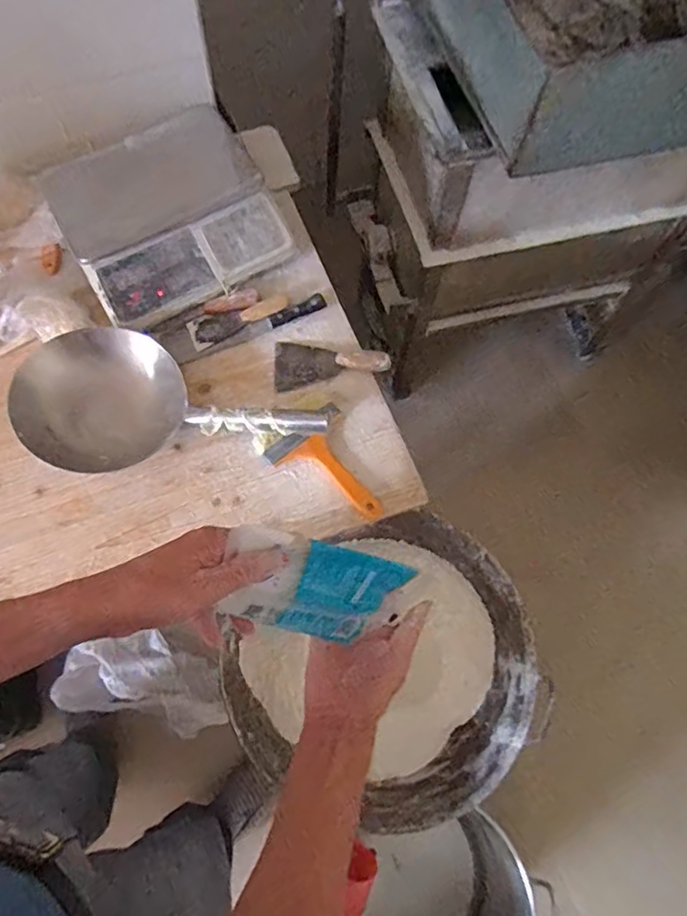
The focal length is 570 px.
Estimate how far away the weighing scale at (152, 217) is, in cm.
90.0
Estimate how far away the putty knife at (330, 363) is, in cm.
85.4
